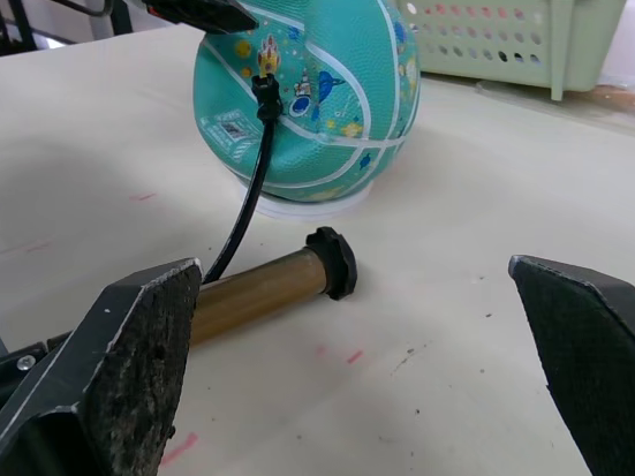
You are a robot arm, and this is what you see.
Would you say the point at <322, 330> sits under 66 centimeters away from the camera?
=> Yes.
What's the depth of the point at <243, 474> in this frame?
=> 20.1 centimeters.
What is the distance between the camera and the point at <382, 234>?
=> 33.9 centimeters.
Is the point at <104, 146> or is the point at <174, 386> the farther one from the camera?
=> The point at <104, 146>.
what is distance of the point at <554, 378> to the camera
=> 8.5 centimeters.
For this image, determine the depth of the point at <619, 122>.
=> 49.6 centimeters.
